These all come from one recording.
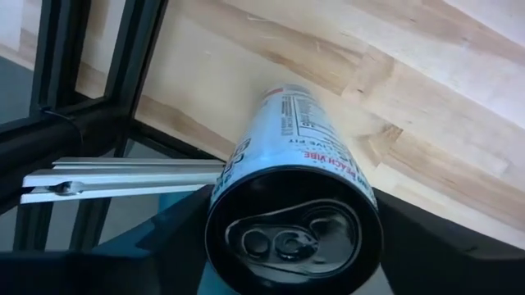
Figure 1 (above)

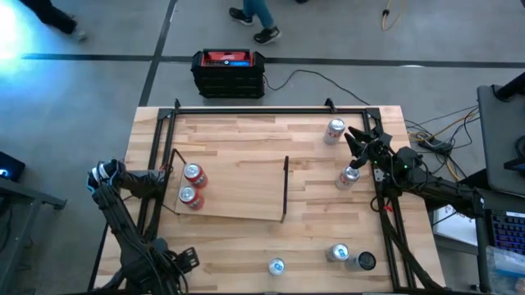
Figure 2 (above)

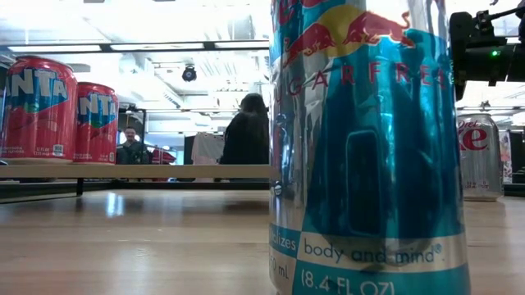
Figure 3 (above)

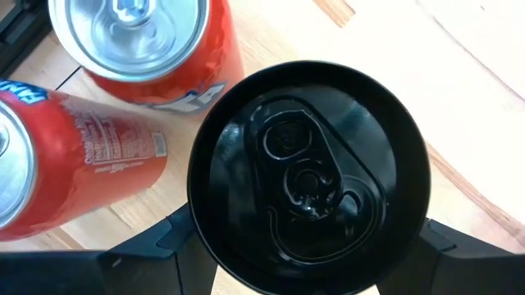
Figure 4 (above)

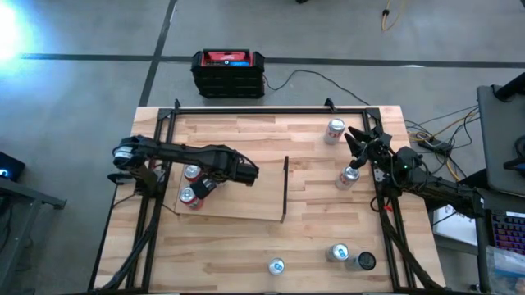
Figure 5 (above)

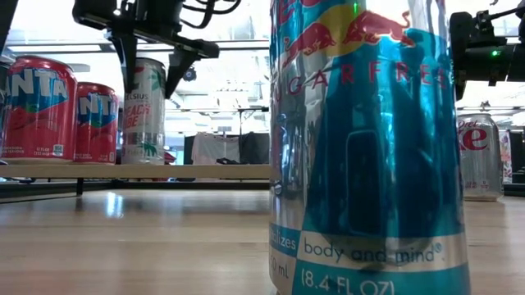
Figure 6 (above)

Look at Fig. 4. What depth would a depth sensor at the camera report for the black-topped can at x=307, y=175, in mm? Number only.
83
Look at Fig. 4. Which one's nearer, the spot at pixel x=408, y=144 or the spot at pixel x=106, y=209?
spot at pixel x=408, y=144
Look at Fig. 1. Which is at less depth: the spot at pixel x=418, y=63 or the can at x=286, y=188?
can at x=286, y=188
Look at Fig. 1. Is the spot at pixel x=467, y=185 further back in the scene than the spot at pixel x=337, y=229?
yes
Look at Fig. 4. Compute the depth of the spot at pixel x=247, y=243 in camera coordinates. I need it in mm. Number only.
83
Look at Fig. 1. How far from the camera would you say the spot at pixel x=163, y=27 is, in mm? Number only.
206
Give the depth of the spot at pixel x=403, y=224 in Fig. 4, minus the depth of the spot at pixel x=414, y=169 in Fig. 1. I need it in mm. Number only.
-161
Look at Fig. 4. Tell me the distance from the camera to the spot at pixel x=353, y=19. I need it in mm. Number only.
256
